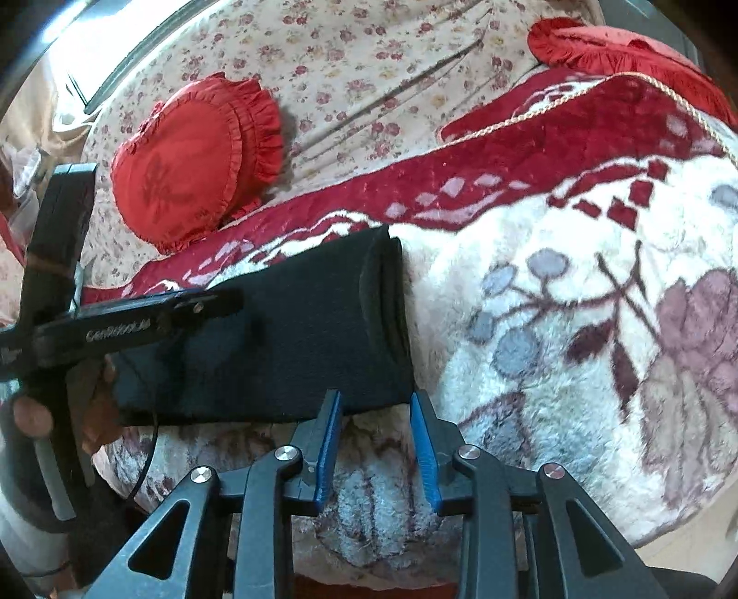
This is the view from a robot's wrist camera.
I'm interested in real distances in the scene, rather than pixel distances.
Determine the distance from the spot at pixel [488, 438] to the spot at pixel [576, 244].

0.131 m

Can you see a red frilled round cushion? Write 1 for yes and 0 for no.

1

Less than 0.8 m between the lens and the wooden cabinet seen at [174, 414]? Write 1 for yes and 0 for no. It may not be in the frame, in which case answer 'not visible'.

not visible

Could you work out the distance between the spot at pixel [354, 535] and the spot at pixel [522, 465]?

0.099 m

